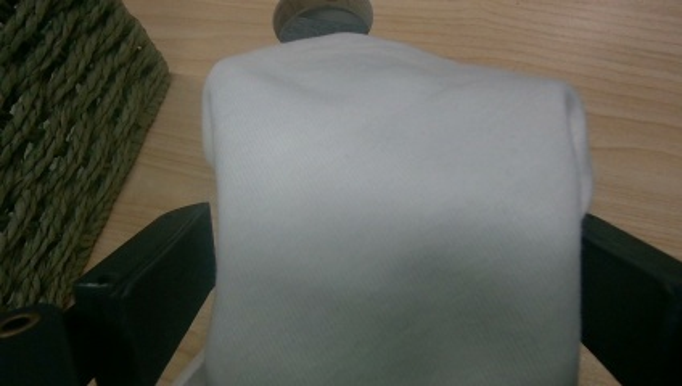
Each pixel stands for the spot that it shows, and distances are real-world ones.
Measure the spot at pixel <441, 44> to the spot at pixel <521, 41>, straight line. A rough figure will do. -> Approximately 0.04 m.
How far back from the spot at pixel <65, 219> is the spot at pixel <521, 41> along the optical axis? A rough figure will do. -> The spot at pixel <521, 41> is 0.04 m farther back.
What depth would a depth sensor at the camera report for the spot at pixel <493, 45>? A rough figure will do. -> Depth: 0.16 m.
is the camera less than 0.1 m away from the spot at pixel <605, 114>
Return a boolean. -> False
How far away from the viewer does the spot at pixel <441, 44> sit? A rough figure will do. -> Estimated at 0.17 m.
Camera-to-spot at pixel <674, 248> range? A rough figure will do. -> 0.13 m from the camera.
